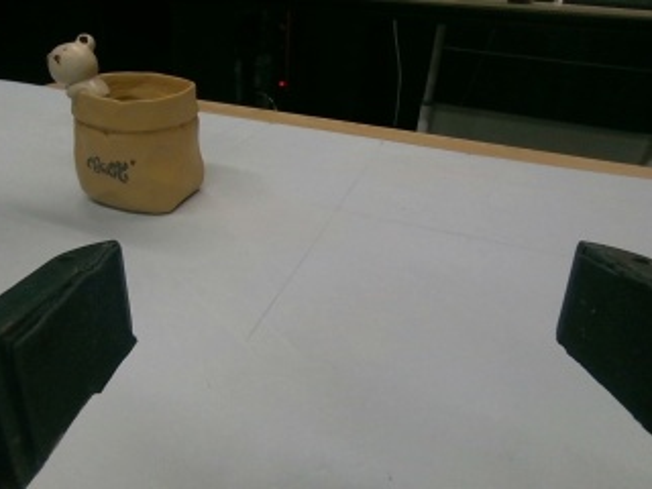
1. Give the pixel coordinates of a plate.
I don't see the plate anywhere in the frame.
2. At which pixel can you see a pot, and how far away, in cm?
(139, 141), 26.2 cm
